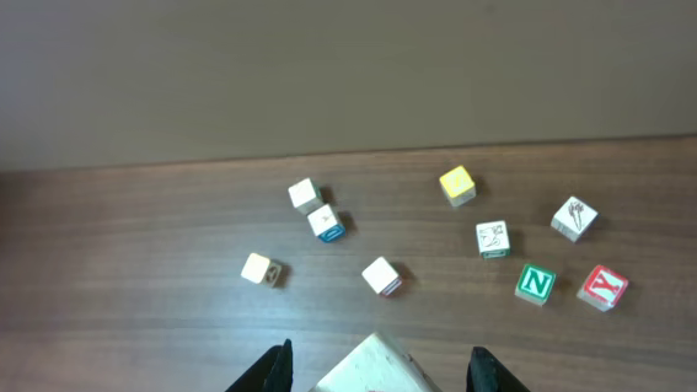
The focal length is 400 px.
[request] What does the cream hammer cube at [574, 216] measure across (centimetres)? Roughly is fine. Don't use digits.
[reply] three centimetres
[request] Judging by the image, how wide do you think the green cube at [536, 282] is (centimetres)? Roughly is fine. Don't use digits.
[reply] three centimetres
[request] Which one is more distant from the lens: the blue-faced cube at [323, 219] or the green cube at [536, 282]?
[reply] the blue-faced cube
